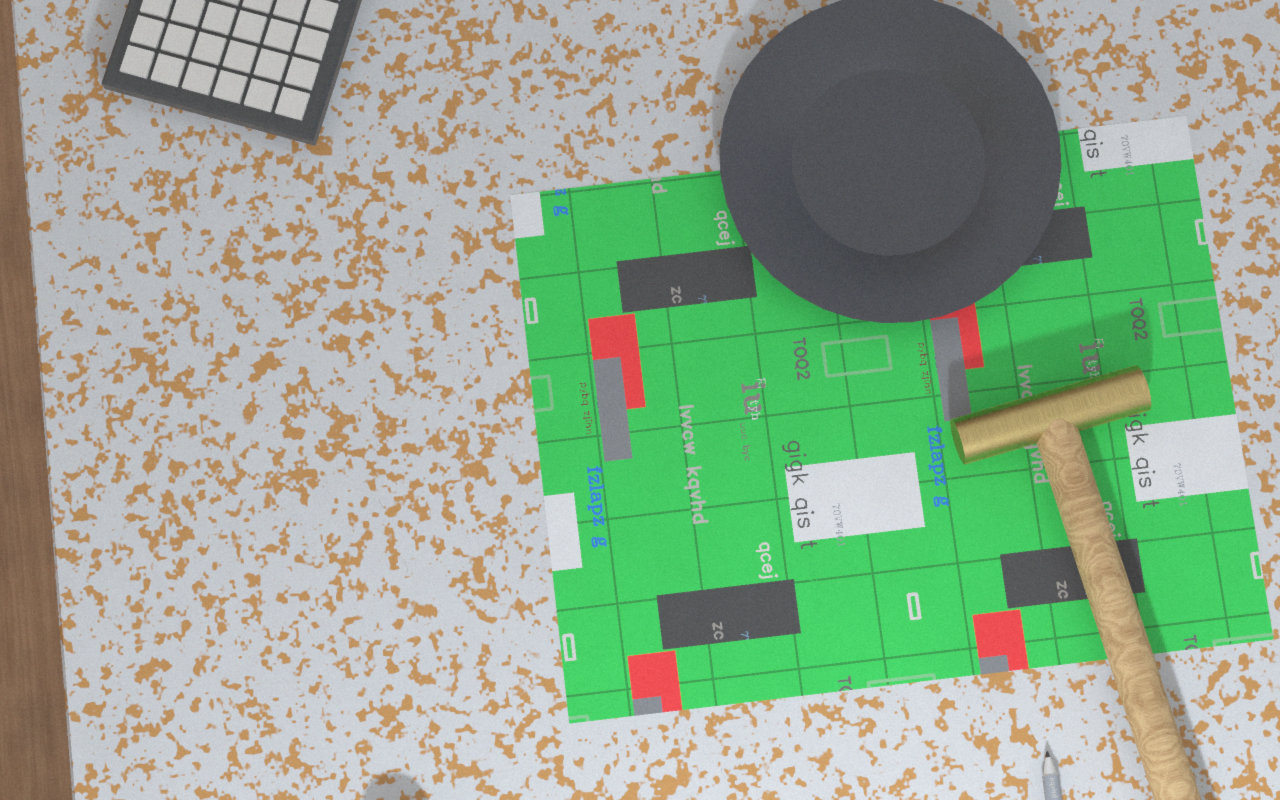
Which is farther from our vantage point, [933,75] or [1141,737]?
[933,75]

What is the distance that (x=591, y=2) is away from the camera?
1.457 metres

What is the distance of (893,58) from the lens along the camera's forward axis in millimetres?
1441

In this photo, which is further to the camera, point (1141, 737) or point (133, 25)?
point (133, 25)

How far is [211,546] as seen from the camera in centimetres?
139.8

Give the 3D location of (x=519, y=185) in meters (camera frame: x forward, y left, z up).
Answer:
(1.436, 0.070, 0.125)

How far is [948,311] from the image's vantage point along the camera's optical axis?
55.25 inches

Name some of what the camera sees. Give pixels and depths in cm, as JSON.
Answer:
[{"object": "hammer", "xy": [1094, 545], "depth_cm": 136.6}]

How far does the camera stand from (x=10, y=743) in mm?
2217

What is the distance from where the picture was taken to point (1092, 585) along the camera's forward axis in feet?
4.484

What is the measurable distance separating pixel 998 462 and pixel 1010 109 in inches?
8.14

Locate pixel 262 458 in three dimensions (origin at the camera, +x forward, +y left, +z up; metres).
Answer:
(1.407, 0.216, -0.033)

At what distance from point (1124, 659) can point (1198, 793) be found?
83 millimetres

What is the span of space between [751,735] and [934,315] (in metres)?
0.260

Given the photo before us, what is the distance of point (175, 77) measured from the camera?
1433 millimetres

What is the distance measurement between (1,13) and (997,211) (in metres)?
1.263

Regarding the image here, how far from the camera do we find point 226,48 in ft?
4.721
